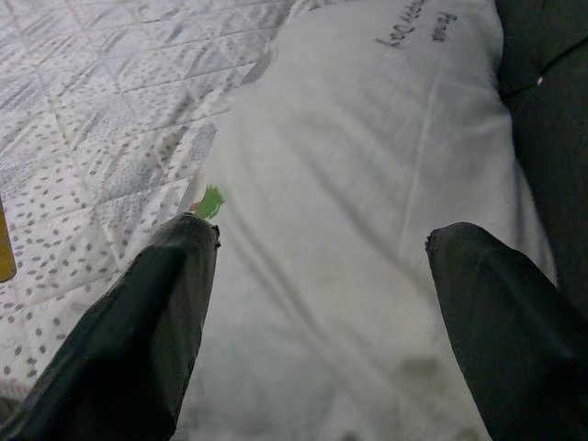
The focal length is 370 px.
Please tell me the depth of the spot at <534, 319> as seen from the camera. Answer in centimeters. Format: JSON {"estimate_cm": 6.3}
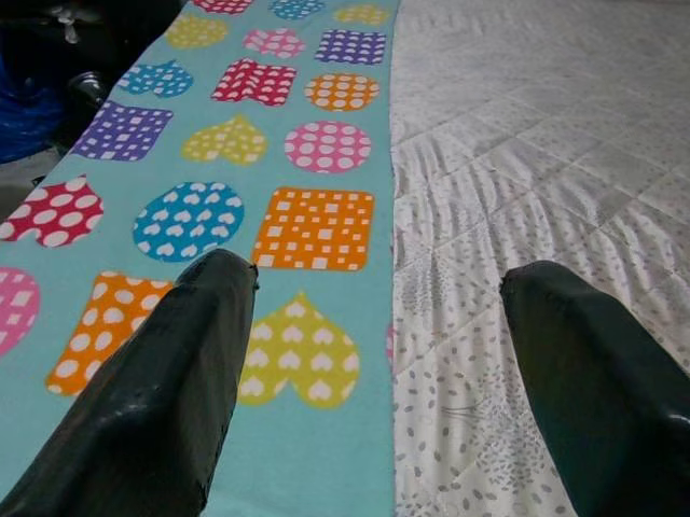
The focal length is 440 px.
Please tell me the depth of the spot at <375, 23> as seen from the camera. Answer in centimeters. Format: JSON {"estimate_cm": 93.6}
